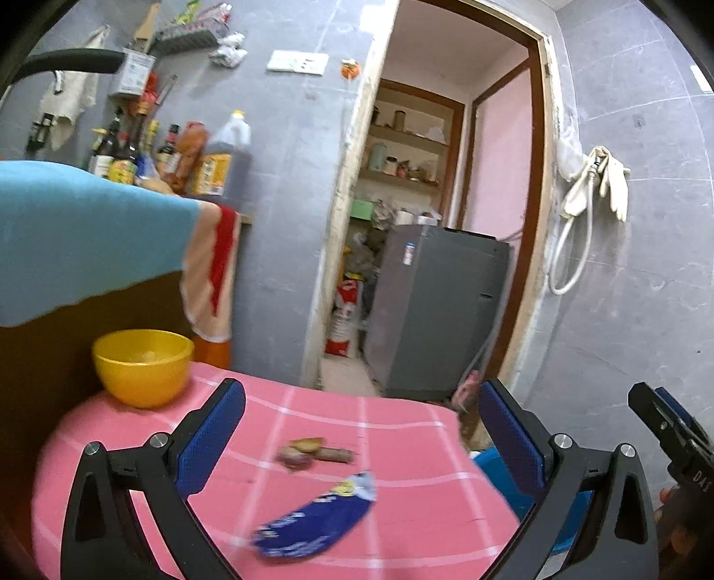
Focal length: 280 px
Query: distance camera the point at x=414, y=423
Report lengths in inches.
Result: It's 13.5 in away.
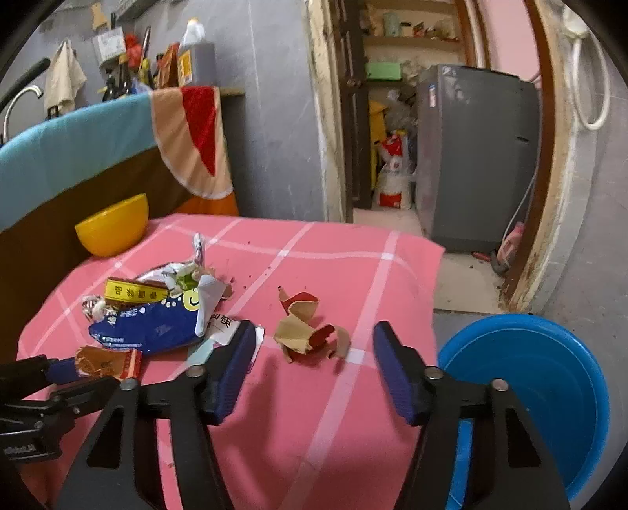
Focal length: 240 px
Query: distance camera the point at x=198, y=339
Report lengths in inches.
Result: It's 5.3 in away.
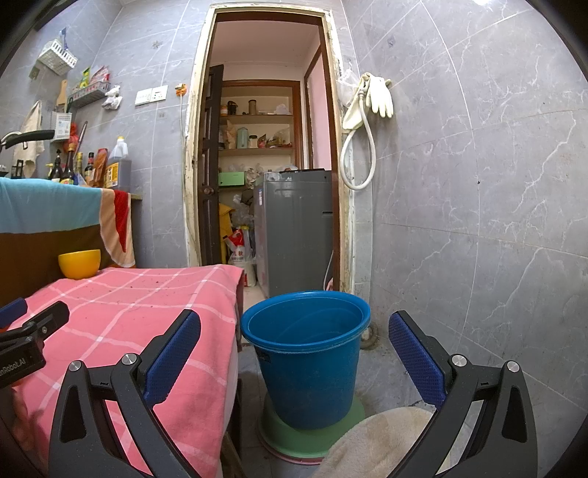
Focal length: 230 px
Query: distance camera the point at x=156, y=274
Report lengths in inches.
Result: It's 19.4 in away.
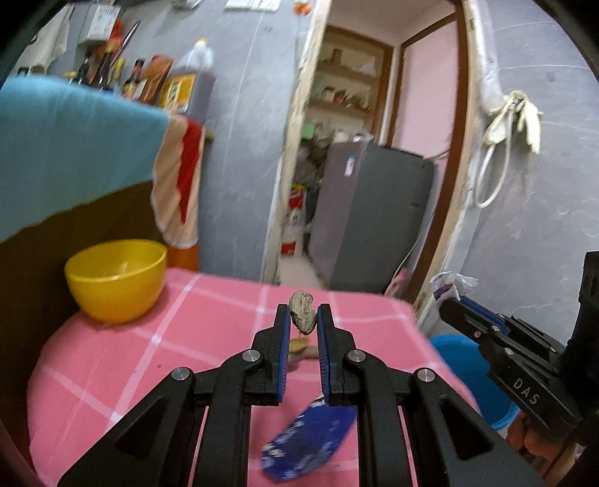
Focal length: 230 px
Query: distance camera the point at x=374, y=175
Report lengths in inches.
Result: It's 41.1 in away.
